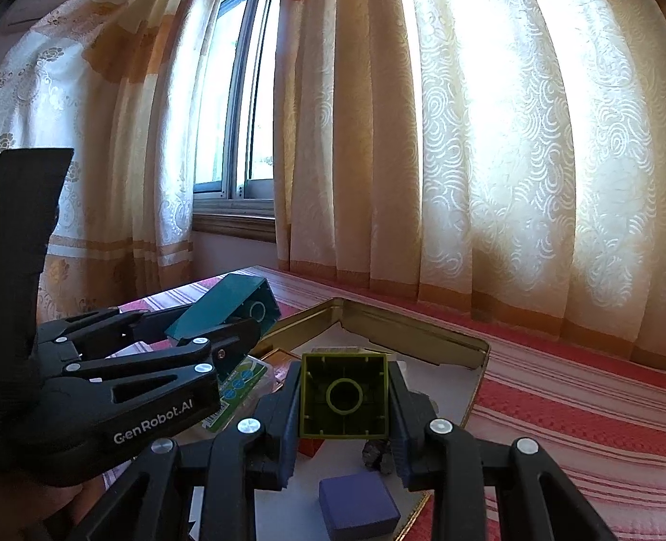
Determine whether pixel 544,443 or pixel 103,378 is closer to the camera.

pixel 103,378

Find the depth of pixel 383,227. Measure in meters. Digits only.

0.489

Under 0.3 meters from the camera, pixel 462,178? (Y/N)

N

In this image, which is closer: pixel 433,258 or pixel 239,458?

pixel 239,458

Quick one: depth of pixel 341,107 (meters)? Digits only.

0.467

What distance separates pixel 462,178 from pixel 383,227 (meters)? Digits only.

0.158

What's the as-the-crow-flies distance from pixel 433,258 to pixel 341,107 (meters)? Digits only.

0.308

